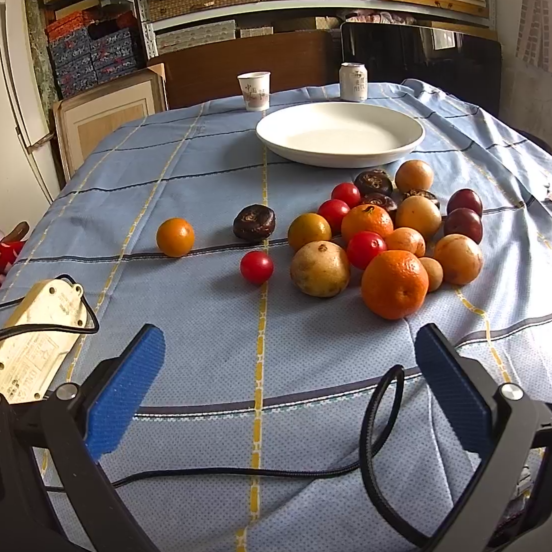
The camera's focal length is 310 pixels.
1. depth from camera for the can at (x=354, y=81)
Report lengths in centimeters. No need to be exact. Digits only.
62
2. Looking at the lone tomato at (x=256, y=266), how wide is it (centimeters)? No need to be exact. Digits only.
3
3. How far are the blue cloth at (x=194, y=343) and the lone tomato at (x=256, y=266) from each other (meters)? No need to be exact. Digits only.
0.08
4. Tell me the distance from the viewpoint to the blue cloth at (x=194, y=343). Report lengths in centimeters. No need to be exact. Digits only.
20
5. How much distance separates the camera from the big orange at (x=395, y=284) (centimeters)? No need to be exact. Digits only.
19
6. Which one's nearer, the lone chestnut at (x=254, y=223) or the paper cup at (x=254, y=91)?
lone chestnut
